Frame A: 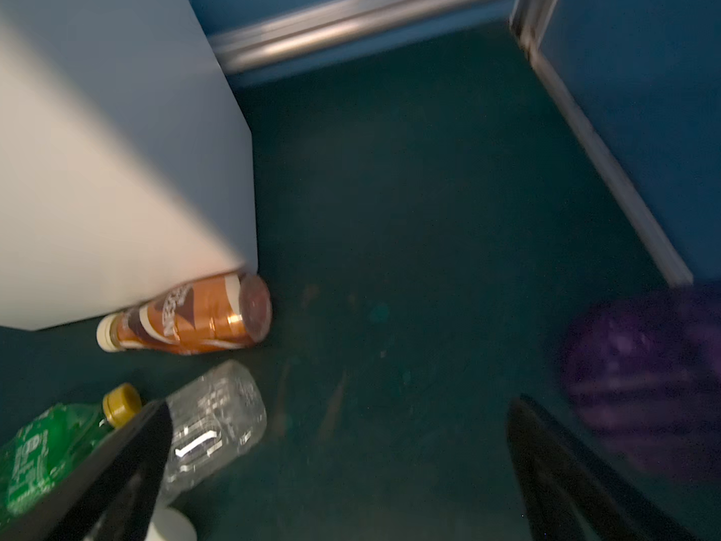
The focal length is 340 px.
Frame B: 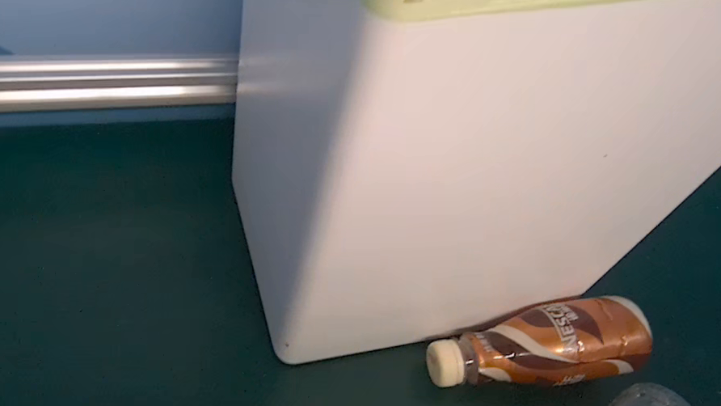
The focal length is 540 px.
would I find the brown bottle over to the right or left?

Right

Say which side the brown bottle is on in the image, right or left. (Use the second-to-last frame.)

Left

